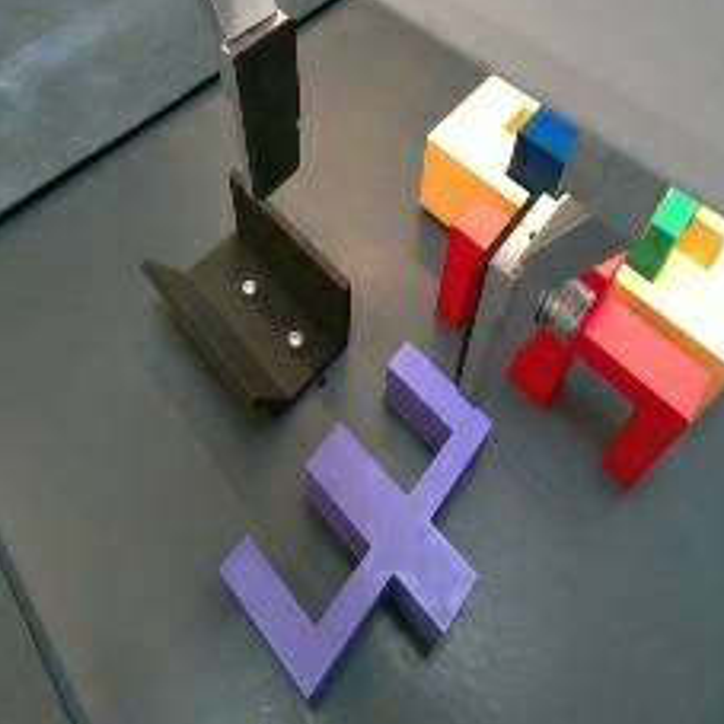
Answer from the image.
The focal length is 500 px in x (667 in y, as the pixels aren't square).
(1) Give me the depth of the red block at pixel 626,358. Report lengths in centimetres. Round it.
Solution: The red block at pixel 626,358 is at a depth of 28 cm.
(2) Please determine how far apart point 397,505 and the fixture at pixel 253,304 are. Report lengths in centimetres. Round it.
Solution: Going straight from point 397,505 to the fixture at pixel 253,304 covers 16 cm.
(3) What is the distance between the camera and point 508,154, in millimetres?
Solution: In this image, the depth of point 508,154 is roughly 374 mm.
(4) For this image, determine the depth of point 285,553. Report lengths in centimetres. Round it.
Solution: Looking through the camera, point 285,553 is about 29 cm away.
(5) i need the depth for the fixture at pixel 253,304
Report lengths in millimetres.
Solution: The fixture at pixel 253,304 sits 362 mm from the camera.
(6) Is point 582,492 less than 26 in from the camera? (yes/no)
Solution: Yes.
